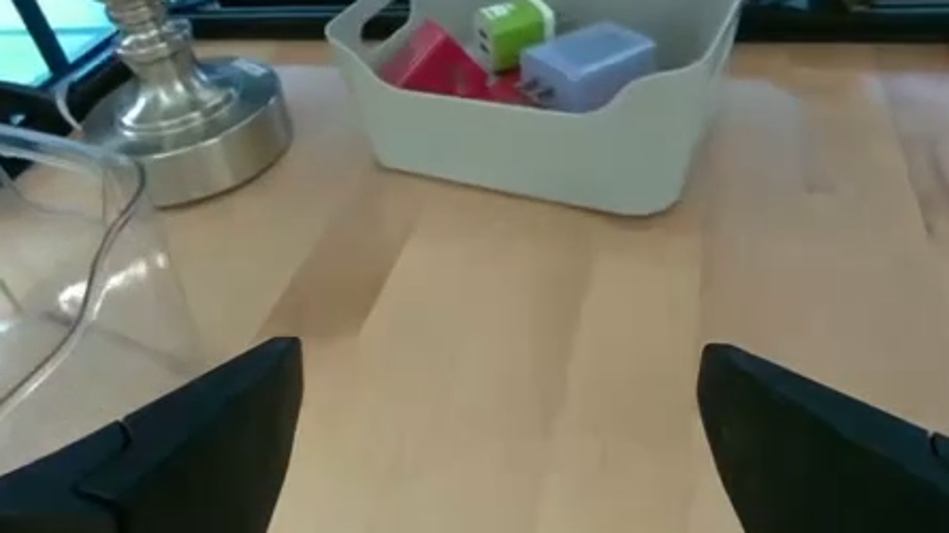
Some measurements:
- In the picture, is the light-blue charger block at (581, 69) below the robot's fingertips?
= no
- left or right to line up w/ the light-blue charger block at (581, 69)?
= right
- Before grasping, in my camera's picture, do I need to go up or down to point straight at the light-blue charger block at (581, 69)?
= up
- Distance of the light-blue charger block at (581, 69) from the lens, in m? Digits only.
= 0.342
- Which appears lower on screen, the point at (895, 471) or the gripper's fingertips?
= the point at (895, 471)
